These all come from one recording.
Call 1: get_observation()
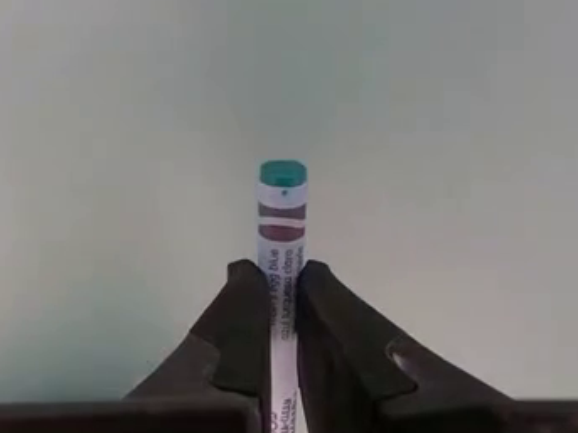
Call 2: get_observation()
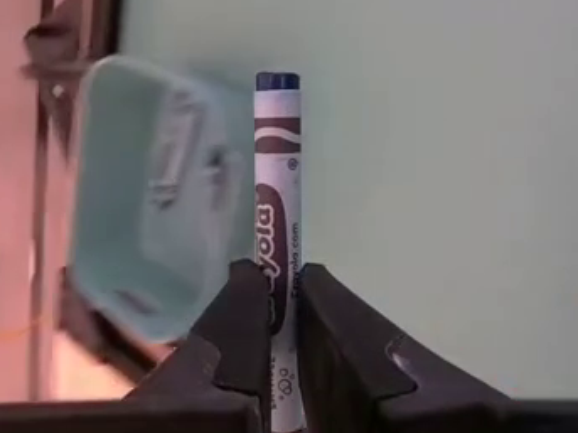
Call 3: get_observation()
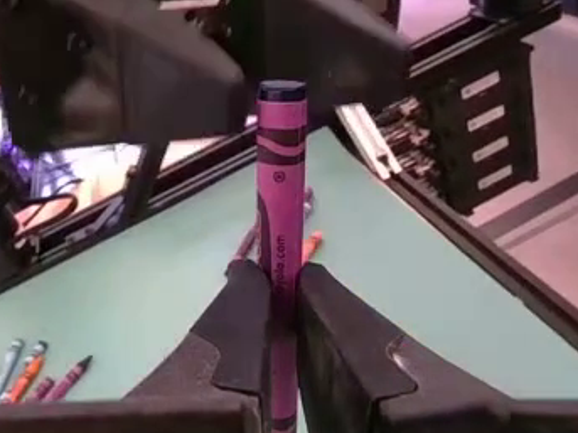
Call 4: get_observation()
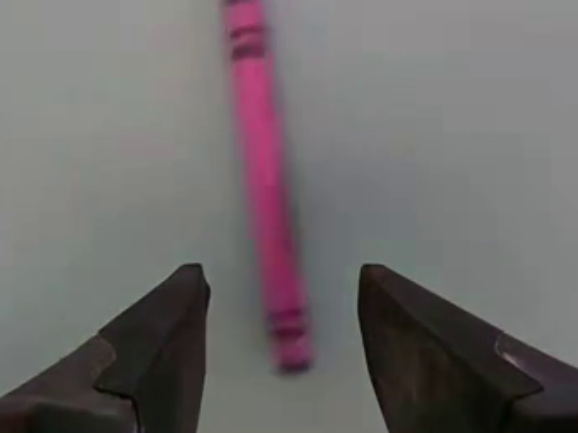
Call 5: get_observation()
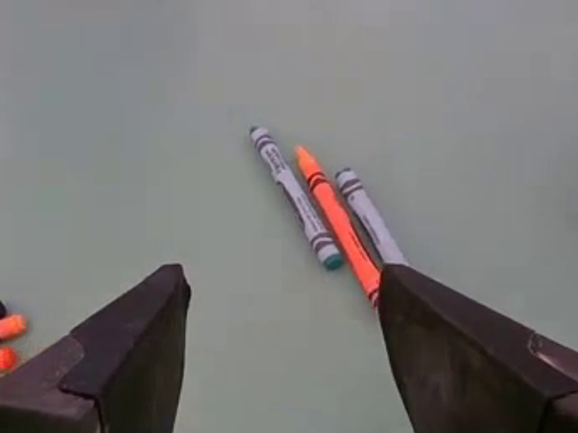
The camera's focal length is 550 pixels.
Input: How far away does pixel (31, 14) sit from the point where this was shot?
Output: Around 13.4 inches
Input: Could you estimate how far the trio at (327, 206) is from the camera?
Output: Around 9.3 inches
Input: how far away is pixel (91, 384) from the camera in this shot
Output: Around 2.4 inches
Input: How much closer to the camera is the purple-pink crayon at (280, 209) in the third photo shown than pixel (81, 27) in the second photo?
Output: 10.2 inches
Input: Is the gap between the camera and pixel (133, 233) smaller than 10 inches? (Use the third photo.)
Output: No
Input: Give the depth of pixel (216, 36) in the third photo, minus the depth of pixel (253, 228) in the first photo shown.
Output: 1.0 inches
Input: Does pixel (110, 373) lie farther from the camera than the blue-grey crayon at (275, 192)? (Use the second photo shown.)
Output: Yes
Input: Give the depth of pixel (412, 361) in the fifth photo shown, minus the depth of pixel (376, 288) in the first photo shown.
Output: -2.3 inches
